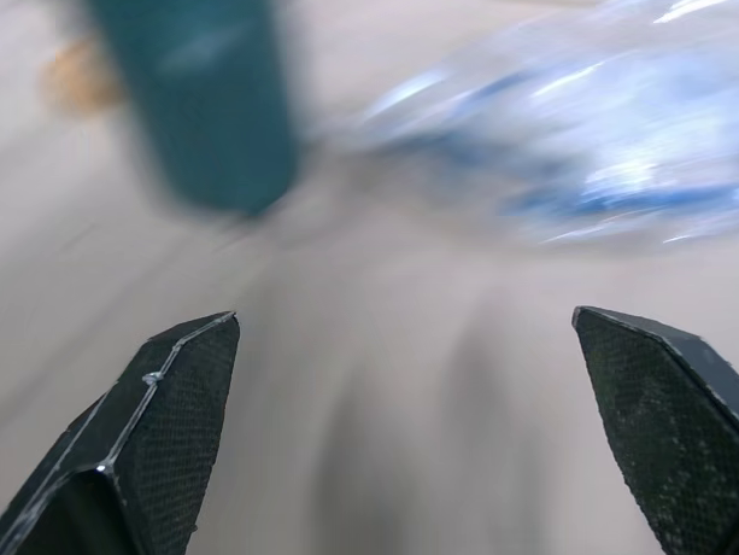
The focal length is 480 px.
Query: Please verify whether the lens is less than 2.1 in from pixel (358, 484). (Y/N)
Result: N
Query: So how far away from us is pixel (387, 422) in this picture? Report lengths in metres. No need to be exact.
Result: about 0.13 m
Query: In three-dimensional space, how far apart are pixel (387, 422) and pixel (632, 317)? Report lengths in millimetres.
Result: about 66 mm
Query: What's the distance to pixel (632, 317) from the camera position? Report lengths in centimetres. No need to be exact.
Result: about 9 cm
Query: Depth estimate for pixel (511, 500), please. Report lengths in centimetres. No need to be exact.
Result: about 11 cm
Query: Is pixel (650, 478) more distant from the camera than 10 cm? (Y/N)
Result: N
